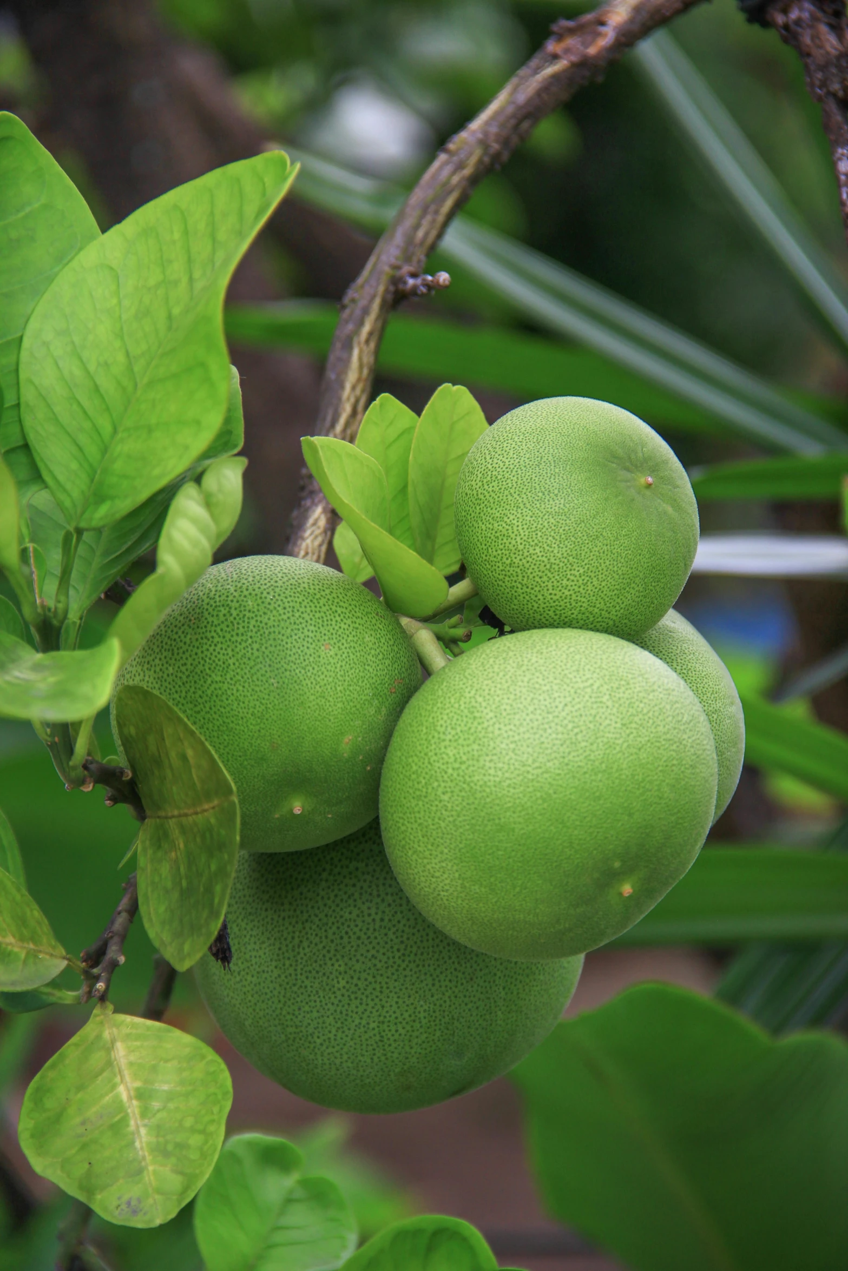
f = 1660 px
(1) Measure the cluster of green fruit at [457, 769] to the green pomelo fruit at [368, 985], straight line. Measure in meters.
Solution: Roughly 0.108 m in a straight line.
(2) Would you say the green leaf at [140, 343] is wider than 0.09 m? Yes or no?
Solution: No
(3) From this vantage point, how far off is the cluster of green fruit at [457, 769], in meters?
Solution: About 0.519 m.
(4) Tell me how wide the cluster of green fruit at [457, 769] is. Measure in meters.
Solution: Around 0.189 m across.
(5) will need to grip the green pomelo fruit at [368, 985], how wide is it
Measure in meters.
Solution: 0.114 m, roughly.
